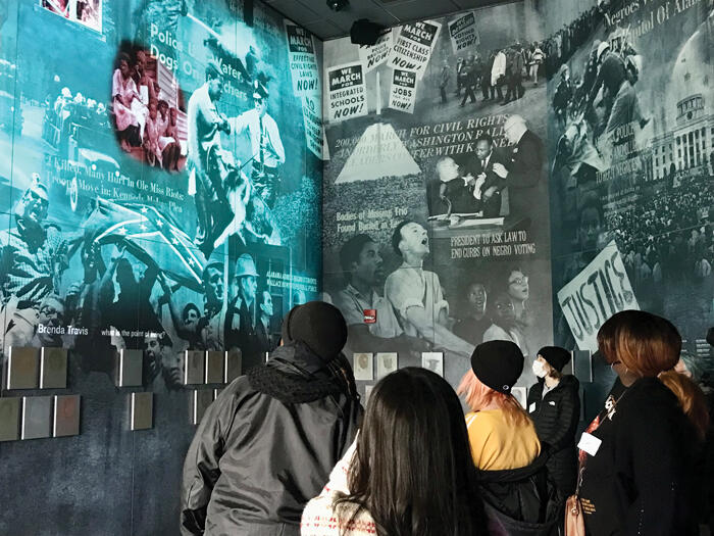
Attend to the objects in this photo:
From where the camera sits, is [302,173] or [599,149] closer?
[599,149]

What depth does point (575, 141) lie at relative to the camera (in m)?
7.33

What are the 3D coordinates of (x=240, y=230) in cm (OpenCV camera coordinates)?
(-122, -40, 768)

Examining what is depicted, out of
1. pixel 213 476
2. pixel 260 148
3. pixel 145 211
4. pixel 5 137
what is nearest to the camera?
pixel 213 476

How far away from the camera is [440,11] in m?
8.60

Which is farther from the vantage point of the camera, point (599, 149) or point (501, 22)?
point (501, 22)

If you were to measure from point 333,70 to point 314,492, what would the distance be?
743 centimetres

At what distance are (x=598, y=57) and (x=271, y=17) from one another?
3.74m

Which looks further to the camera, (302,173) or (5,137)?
(302,173)

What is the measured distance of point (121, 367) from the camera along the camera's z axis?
6.07 meters

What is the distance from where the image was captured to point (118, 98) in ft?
20.7

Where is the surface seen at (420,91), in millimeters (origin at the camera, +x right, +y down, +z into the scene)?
(757, -2095, 8695)

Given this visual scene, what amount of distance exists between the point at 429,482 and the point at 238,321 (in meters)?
6.24

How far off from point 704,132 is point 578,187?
171 cm

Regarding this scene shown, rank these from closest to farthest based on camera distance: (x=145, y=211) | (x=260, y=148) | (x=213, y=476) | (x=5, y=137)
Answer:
(x=213, y=476), (x=5, y=137), (x=145, y=211), (x=260, y=148)

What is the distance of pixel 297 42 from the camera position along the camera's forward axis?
891cm

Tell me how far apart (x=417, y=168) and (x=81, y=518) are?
5130 mm

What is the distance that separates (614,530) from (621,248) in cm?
415

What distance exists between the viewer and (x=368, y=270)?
28.7 feet

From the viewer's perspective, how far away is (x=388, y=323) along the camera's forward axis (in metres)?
8.55

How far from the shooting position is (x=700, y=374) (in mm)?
5570

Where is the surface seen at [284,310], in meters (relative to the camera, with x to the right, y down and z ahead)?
(-0.82, 0.48, 8.27)

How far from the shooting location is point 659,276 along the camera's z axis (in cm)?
610
